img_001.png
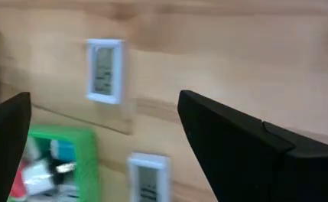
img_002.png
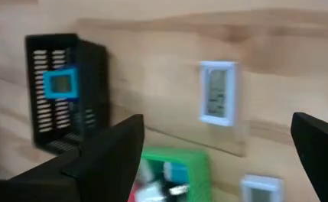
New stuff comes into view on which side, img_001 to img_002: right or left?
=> left
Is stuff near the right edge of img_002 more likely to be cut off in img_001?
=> no
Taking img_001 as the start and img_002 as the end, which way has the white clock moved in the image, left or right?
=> right
